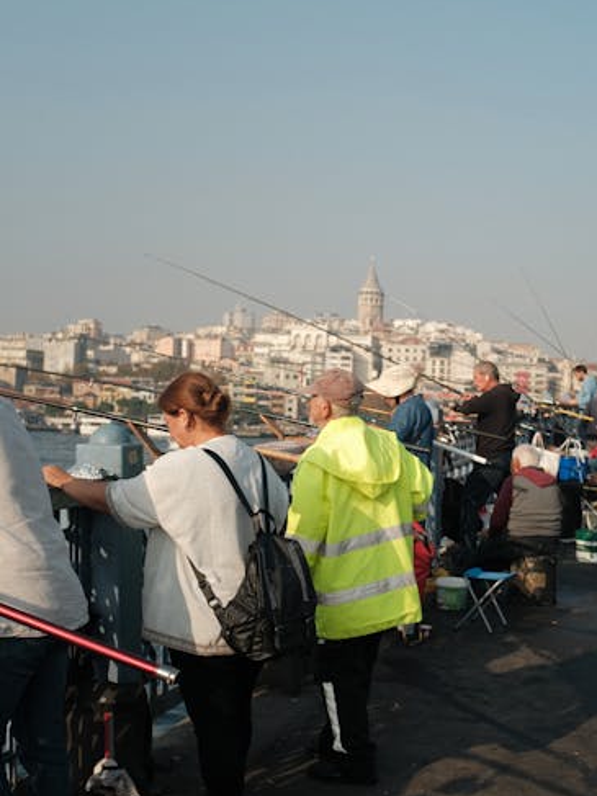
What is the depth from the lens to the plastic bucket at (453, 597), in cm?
877.3
